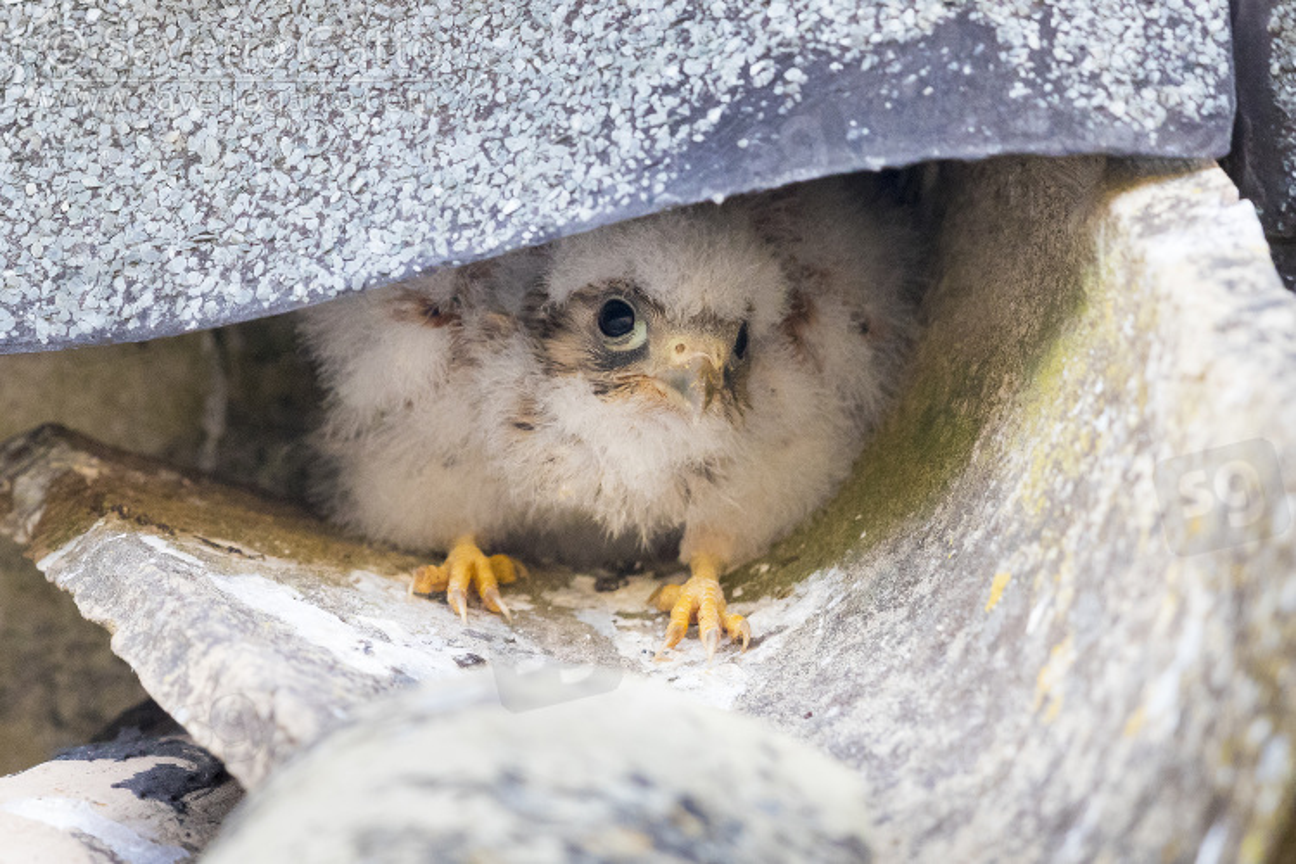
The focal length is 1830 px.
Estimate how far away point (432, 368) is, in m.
0.441
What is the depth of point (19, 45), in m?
0.358
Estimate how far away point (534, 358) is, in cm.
43.8
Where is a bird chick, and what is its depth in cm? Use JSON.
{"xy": [621, 389], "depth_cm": 42.8}
